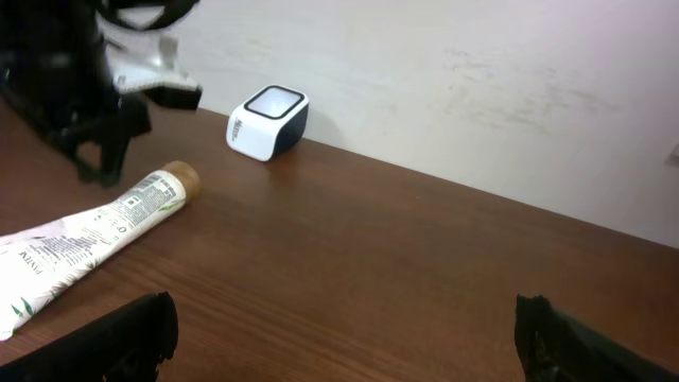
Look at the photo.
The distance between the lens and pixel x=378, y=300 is 33.0 centimetres.
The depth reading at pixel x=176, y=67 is 32.1 centimetres.
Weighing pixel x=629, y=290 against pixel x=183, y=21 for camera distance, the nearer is pixel x=629, y=290.
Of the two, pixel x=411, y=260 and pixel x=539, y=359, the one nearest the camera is pixel x=539, y=359.
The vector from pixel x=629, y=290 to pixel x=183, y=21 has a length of 80.0 centimetres.
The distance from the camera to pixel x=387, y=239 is 42.1 centimetres.
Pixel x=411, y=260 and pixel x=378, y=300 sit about 8.2 centimetres from each other.
